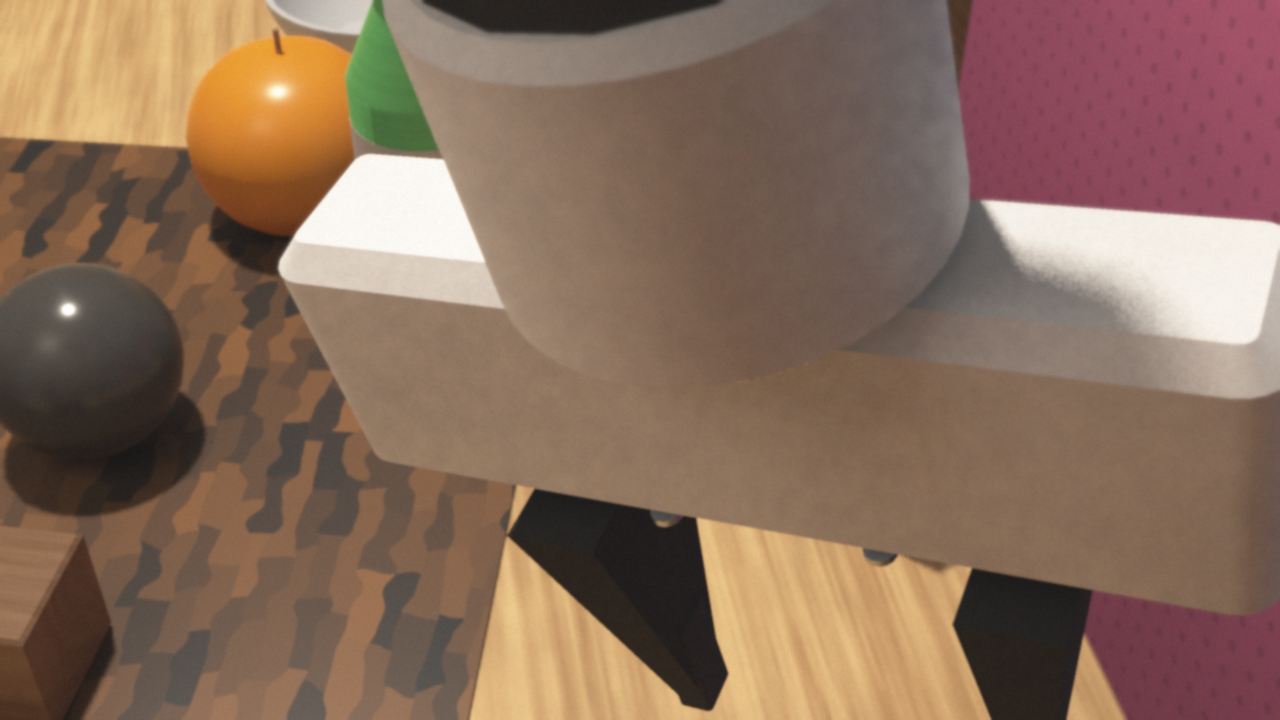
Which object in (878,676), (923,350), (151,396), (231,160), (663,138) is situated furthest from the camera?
(231,160)

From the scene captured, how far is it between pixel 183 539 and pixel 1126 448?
397mm

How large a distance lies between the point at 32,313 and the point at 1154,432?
0.414 m

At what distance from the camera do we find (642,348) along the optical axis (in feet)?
0.589

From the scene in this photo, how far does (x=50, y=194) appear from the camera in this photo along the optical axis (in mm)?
667

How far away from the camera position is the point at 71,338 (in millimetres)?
503

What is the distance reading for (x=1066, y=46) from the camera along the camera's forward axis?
2.734ft

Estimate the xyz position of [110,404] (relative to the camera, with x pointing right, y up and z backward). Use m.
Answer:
(-0.172, -0.014, -0.510)

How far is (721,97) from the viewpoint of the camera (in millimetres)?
155

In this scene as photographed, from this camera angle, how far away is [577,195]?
0.165 m

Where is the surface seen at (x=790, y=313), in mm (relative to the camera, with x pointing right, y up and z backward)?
(17, 5, -175)

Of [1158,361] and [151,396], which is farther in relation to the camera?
[151,396]

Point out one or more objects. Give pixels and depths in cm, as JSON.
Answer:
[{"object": "ball", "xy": [86, 361], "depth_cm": 50.4}]

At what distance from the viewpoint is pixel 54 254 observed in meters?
0.635

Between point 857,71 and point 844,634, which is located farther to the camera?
point 844,634

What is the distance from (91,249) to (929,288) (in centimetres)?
51.9

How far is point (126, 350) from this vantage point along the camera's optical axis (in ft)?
1.675

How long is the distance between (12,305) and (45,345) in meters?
0.021
